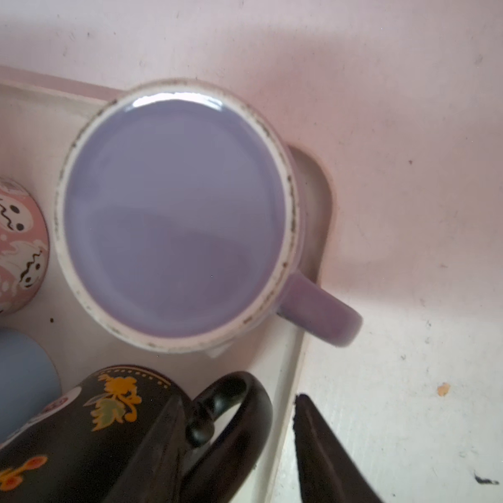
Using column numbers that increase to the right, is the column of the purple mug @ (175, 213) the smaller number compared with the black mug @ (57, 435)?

no

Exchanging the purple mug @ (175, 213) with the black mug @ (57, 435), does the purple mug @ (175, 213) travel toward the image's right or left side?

left

